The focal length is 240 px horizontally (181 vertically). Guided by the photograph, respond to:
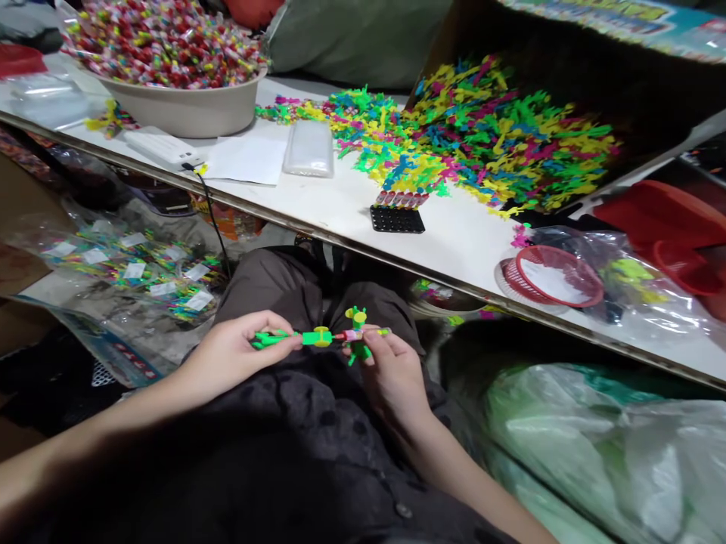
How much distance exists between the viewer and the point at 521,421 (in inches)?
19.26

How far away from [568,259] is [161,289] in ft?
3.251

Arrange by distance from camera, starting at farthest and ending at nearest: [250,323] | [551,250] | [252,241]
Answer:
[252,241] > [551,250] > [250,323]

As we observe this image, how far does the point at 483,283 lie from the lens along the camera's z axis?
1.474ft

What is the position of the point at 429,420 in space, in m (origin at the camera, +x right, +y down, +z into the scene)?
(0.059, 0.182, 0.233)

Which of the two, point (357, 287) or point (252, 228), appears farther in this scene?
point (252, 228)

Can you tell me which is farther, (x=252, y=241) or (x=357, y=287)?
(x=252, y=241)

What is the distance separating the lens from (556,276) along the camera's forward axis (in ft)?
1.602

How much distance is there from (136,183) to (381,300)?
103.4 centimetres

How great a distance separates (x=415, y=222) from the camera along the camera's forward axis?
47.5 centimetres

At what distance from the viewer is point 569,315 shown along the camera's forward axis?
1.530 feet

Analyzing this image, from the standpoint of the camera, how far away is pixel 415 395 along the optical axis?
0.234 m

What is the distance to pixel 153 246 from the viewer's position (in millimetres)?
696

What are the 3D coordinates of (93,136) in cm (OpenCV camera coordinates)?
(-53.0, -35.8, 37.7)

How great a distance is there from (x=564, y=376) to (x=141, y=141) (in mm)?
1028

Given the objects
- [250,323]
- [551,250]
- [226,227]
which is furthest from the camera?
[226,227]

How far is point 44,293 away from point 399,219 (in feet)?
4.047

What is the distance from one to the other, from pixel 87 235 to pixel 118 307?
354mm

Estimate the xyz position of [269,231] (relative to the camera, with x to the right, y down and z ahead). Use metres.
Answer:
(-0.423, -0.247, 1.013)

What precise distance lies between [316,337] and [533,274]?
1.382ft

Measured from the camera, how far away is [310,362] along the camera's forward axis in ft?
1.217

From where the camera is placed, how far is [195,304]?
65.5cm
